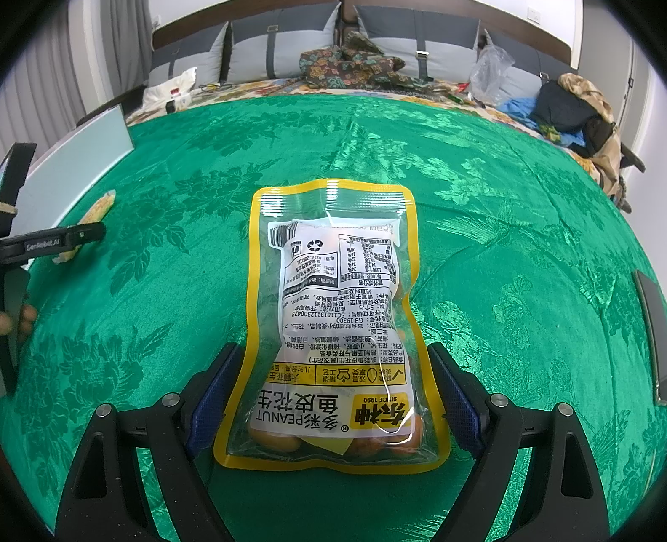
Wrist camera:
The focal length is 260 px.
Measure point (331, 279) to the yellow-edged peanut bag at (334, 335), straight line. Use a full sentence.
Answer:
Point (331, 279) and the yellow-edged peanut bag at (334, 335) sit about 2.9 cm from each other.
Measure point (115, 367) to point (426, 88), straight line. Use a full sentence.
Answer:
Point (115, 367) and point (426, 88) sit about 105.1 cm from each other.
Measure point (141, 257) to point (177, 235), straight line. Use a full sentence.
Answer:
Point (141, 257) and point (177, 235) sit about 3.6 cm from each other.
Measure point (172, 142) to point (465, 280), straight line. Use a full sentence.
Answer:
Point (172, 142) and point (465, 280) sit about 44.0 cm from each other.
